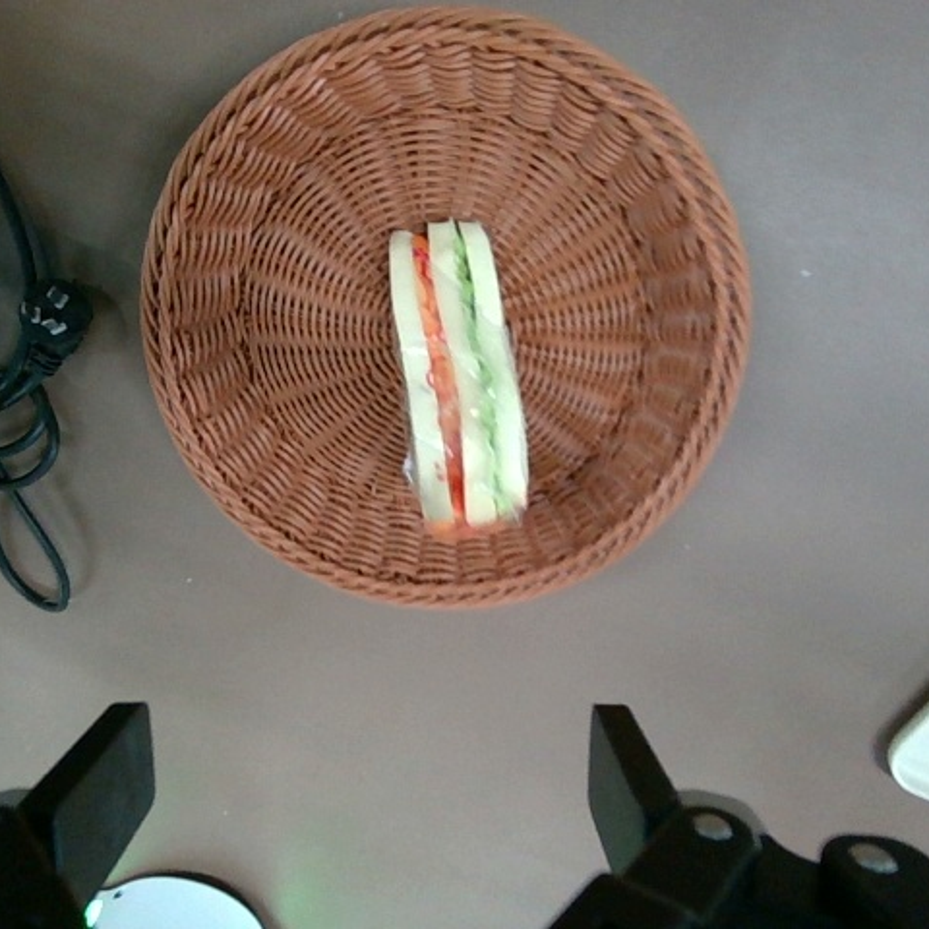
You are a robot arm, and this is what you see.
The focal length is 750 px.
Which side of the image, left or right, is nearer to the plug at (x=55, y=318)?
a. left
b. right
a
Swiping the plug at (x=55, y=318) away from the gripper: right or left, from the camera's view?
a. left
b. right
a
